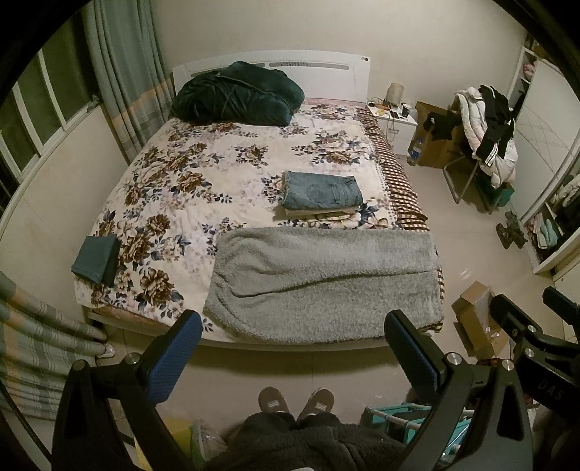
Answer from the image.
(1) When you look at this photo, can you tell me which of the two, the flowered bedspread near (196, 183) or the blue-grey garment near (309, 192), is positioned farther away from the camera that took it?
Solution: The flowered bedspread
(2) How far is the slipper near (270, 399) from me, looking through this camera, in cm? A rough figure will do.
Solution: Roughly 91 cm
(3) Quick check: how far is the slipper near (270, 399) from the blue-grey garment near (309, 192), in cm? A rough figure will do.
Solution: Roughly 99 cm
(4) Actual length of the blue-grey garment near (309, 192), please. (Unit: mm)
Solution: Roughly 317 mm
